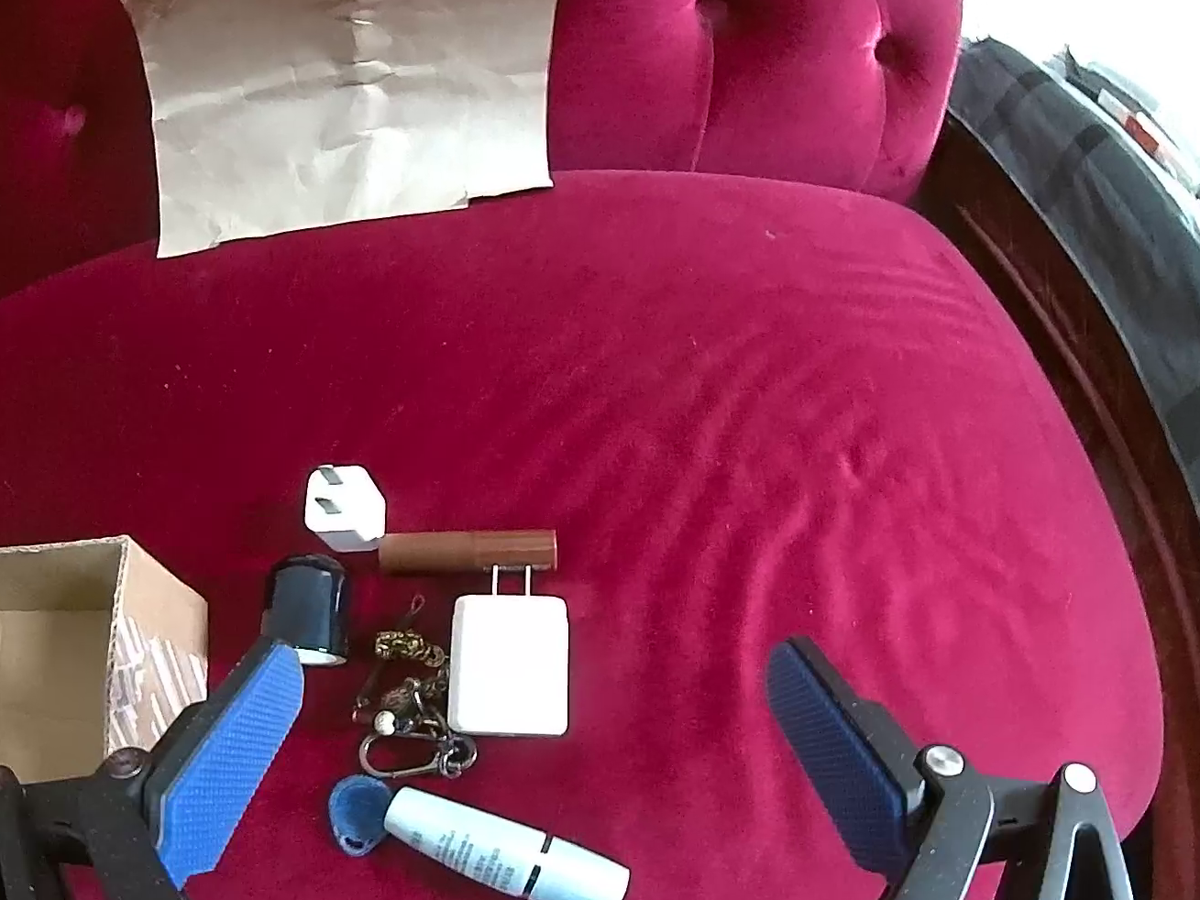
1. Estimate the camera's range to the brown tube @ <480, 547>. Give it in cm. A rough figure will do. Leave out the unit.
22
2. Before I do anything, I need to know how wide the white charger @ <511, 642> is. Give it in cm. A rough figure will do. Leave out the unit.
4
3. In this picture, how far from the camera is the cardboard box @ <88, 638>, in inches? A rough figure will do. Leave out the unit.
8
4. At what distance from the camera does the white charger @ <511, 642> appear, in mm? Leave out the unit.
192
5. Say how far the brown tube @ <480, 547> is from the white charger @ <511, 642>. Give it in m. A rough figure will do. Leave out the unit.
0.04
